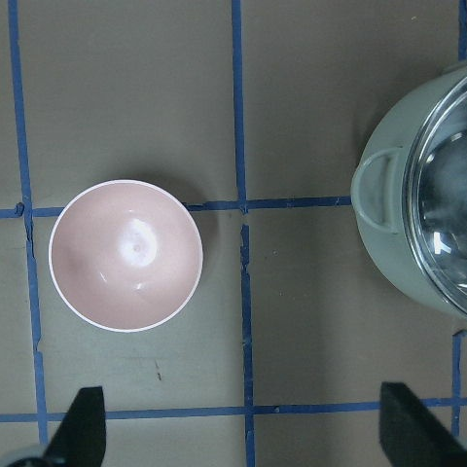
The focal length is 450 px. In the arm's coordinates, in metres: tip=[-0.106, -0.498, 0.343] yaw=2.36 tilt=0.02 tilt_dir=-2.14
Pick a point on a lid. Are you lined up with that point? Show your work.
Lid: at (457, 214)
Where the gripper would land: (217, 260)
Offset right in the picture ≈ 0.237 m
Offset up in the picture ≈ 0.052 m
Picture right, in the arm's axes = (cos(yaw), sin(yaw)) = (cos(2.36), sin(2.36)) = (-0.710, 0.704)
Picture up, in the arm's axes = (-sin(yaw), cos(yaw)) = (-0.704, -0.710)
Move = offset right × picture right + offset up × picture up = 0.237 × (-0.710, 0.704) + 0.052 × (-0.704, -0.710) = (-0.205, 0.130) m
Target = tip + move = (-0.106, -0.498) + (-0.205, 0.130) = (-0.311, -0.368) m
Distance to move = √((-0.205)² + 0.130²) = 0.243 m
Lined up (within 0.02 m)? 0.243 ≥ 0.02, so no
